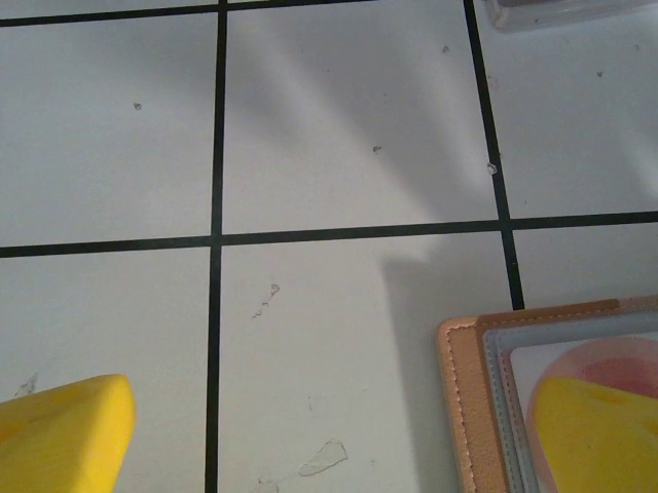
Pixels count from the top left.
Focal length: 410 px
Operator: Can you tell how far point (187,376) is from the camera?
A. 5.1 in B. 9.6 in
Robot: A.
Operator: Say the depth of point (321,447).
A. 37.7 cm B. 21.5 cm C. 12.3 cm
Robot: C.
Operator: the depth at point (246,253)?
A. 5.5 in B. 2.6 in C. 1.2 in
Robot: A.
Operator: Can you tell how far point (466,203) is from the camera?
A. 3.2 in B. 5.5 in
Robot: B.
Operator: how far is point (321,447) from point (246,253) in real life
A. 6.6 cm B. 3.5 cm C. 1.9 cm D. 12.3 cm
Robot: A.
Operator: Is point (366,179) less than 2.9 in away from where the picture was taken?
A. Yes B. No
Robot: B.
